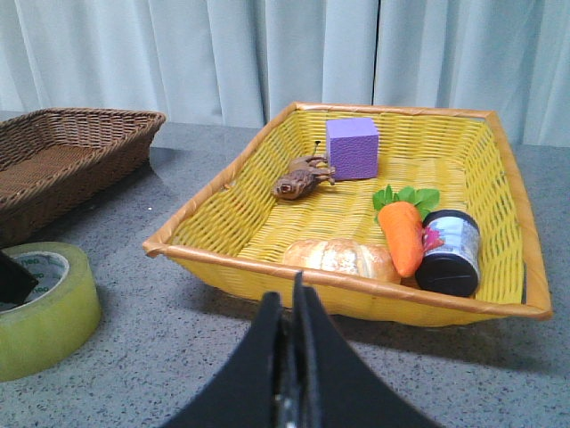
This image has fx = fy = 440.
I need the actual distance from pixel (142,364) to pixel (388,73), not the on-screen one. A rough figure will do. Just about 57 centimeters.
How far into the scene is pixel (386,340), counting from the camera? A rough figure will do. Somewhere near 34 centimeters.
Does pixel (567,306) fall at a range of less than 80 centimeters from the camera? yes
